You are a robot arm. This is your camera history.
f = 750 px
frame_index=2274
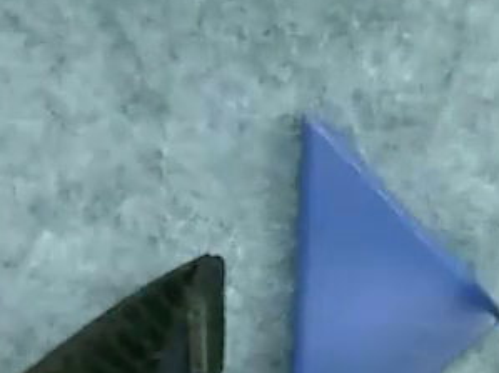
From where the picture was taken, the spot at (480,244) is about 13.4 centimetres away.
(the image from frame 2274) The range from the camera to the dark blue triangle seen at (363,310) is 12.7 centimetres.
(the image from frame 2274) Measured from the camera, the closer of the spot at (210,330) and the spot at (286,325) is the spot at (210,330).
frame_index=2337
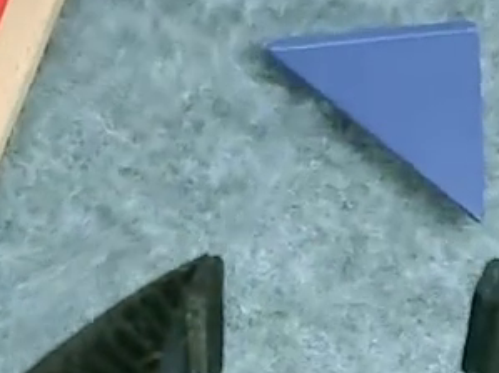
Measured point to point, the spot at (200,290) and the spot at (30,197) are 8.2 centimetres apart.
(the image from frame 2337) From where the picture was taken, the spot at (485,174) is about 18.0 centimetres away.
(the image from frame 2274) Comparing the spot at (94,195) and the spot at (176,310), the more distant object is the spot at (94,195).
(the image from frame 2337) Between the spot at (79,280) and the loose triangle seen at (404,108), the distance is 8.9 centimetres.
